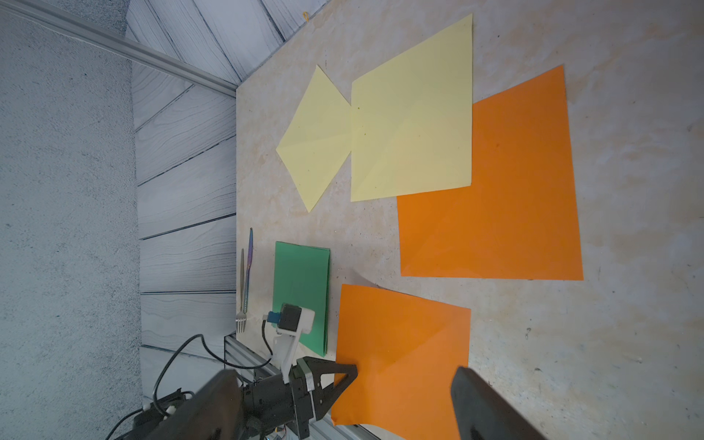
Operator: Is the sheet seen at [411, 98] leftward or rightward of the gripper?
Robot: Right.
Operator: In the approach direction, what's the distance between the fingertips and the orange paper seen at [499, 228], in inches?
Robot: 7.2 in.
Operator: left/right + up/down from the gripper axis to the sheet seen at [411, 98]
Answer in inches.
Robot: Right 3.4 in and up 3.5 in.
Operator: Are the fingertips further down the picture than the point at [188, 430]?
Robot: No.
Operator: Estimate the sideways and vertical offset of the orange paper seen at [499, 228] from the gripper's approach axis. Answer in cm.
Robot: Right 16.6 cm and down 3.1 cm.
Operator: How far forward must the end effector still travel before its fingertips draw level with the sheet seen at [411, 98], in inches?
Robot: 12.7 in.
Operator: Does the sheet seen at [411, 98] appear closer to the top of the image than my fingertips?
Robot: Yes.
